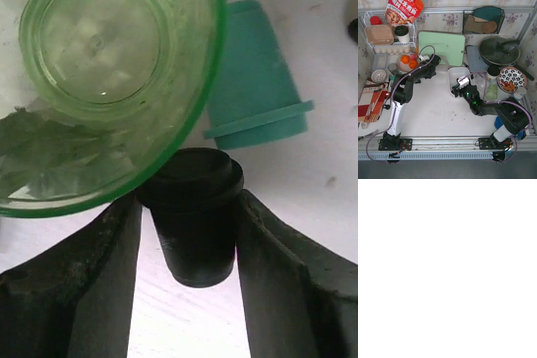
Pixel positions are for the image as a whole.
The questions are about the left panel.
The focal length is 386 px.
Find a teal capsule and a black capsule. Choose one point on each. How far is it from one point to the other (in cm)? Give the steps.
Teal capsule: at (254, 85), depth ≈ 11.1 cm
Black capsule: at (194, 218), depth ≈ 11.7 cm
Offset in the image plane ≈ 4.3 cm
Depth offset = 11.7 - 11.1 = 0.6 cm
Distance = √(offset in the image plane² + depth offset²) = √(4.3² + 0.6²) = 4.3 cm
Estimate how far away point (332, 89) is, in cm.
13.5
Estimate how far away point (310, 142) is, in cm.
14.0
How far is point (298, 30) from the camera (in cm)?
13.2
